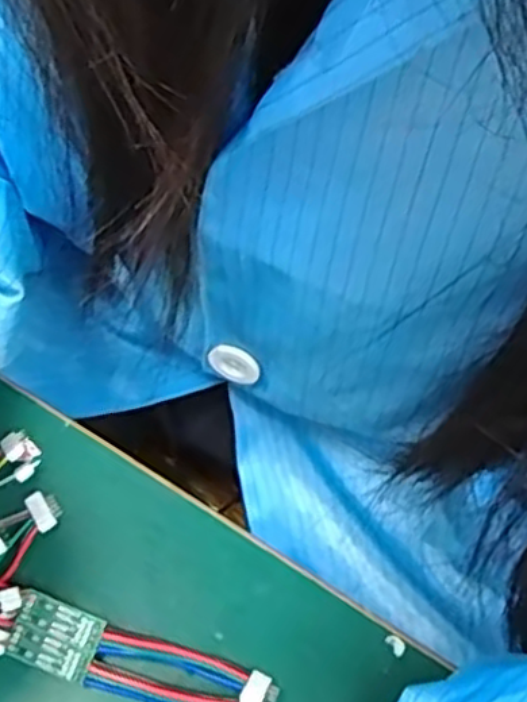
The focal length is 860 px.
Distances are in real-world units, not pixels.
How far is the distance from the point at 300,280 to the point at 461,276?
43mm

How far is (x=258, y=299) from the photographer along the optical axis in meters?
0.260

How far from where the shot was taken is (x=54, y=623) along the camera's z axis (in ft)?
0.838

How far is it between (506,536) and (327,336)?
0.120 meters

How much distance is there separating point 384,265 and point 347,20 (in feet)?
0.230

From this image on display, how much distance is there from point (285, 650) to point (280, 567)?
26 mm

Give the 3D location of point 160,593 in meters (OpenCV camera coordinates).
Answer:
(-0.033, 0.077, 0.273)

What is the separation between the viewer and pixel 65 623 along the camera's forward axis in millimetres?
256

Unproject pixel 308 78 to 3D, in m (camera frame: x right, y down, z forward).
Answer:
(0.009, -0.058, 0.182)

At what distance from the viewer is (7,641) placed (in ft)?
0.842

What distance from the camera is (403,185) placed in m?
0.210

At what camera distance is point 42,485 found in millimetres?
283

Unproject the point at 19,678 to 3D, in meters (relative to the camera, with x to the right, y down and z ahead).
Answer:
(-0.075, 0.100, 0.259)

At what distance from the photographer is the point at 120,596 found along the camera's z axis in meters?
0.271

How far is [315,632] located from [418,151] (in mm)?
152

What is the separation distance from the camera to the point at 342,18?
0.571 feet

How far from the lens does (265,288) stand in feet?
0.826
